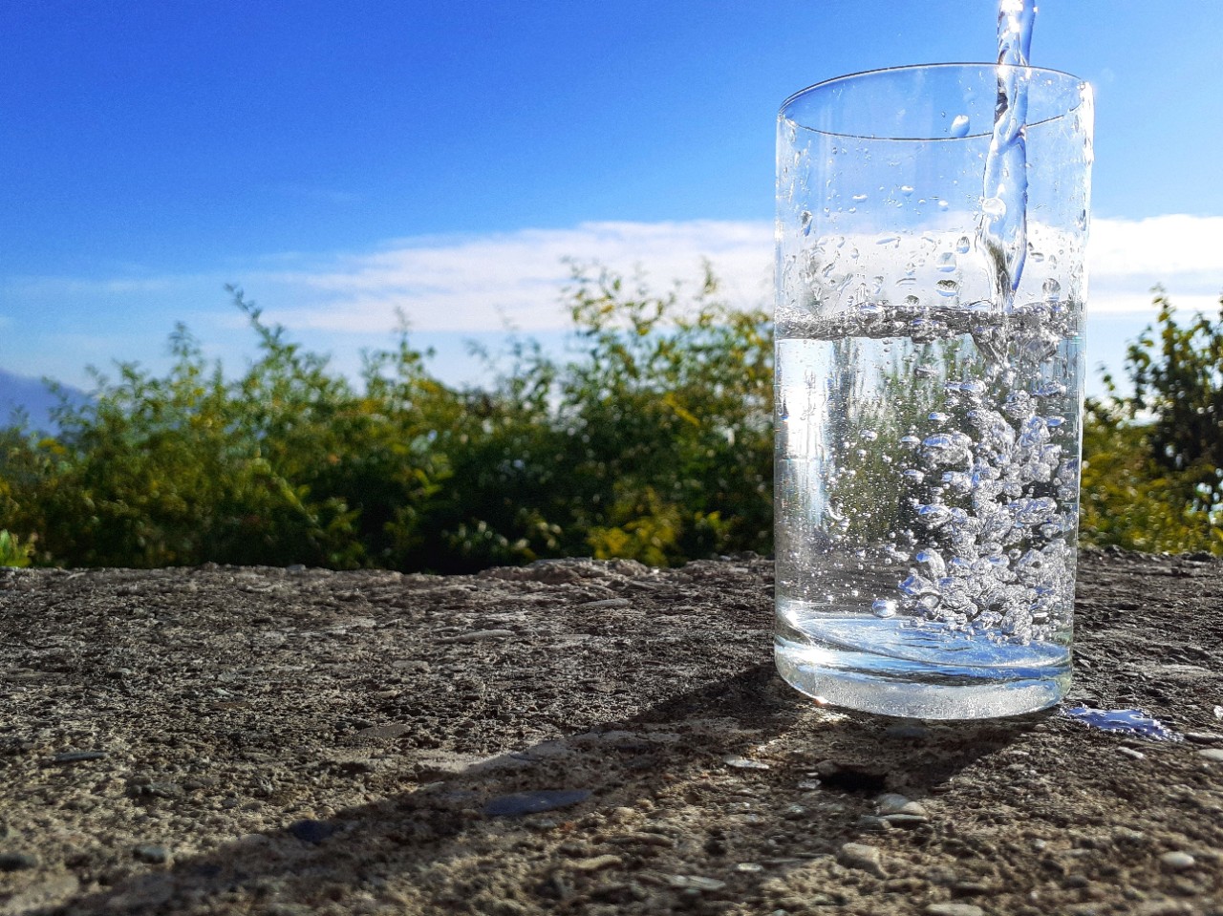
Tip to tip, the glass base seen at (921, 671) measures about 5.9 cm.
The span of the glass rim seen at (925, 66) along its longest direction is 6.6 cm.
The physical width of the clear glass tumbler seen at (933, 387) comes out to 6.1 cm.
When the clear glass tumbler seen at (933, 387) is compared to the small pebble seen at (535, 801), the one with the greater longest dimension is the clear glass tumbler.
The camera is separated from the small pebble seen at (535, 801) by 28.0 cm.
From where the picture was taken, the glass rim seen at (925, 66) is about 32.3 cm away.
